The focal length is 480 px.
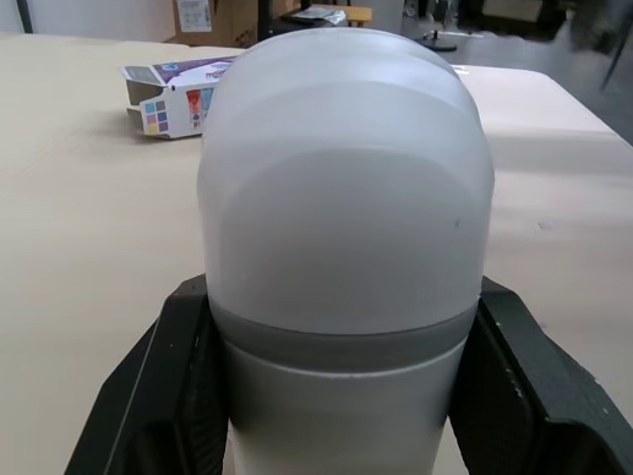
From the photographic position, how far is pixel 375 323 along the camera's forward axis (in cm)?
6.3

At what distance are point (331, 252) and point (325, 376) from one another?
1.7cm

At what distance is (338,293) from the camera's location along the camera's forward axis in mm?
61

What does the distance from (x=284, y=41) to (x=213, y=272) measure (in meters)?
0.038

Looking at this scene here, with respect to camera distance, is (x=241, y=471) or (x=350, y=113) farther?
(x=241, y=471)

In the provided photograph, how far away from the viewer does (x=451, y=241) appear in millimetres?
63

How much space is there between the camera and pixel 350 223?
0.060m

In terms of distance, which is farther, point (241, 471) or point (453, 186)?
point (241, 471)

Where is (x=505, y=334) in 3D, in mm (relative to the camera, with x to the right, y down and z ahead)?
(27, 14, 68)

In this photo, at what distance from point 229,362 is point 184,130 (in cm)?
25.5

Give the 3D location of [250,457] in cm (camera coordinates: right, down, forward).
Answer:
(-1.2, 3.9, 8.2)

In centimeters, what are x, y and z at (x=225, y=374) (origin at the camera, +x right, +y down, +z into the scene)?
(-1.4, 2.2, 7.5)

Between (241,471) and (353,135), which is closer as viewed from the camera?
(353,135)

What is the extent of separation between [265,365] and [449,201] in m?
0.033

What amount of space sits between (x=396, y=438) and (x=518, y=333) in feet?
0.079

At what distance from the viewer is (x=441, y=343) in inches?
2.66

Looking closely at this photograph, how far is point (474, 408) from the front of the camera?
0.242 feet

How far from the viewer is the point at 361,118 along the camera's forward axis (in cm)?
6.2

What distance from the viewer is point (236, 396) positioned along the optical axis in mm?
75

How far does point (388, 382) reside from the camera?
0.066 meters
